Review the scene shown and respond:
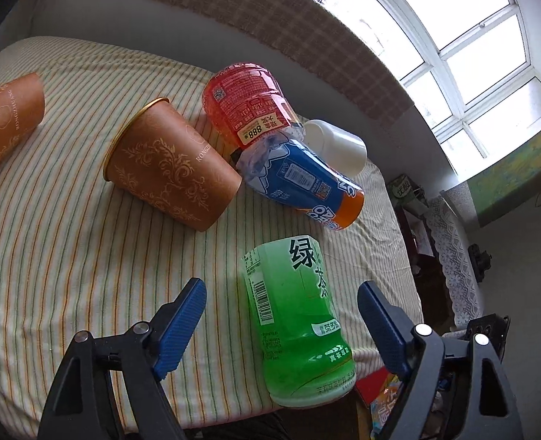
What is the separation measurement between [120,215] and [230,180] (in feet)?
0.282

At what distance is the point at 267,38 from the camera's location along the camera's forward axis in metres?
0.320

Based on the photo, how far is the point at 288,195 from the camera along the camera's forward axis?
0.686 ft

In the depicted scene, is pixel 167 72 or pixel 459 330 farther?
pixel 459 330

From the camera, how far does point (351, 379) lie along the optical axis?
4.54 inches

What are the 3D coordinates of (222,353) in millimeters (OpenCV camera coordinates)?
(-35, 95, 141)

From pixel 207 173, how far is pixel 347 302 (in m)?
0.207

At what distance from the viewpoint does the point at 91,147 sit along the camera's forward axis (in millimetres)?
142

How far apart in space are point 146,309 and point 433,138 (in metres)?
0.842

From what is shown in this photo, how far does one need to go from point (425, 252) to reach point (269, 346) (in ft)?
3.151

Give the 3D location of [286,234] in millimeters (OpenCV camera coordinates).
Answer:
(17, 14, 233)

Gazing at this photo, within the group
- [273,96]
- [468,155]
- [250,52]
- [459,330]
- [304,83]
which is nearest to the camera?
[273,96]

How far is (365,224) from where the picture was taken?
0.335 meters

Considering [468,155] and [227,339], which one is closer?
[227,339]

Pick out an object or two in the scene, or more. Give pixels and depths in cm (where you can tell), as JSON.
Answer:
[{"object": "red cup", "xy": [249, 98], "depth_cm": 18.4}, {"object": "green tea cup", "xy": [297, 314], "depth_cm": 13.2}, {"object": "blue-orange cup", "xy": [309, 183], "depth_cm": 20.5}, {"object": "white cup", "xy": [335, 143], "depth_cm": 26.2}, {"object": "striped tablecloth", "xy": [75, 255]}, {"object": "checked window ledge", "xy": [316, 43]}]

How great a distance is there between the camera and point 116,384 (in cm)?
8.7

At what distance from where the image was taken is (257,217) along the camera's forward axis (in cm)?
22.0

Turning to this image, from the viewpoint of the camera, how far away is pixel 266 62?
0.367m
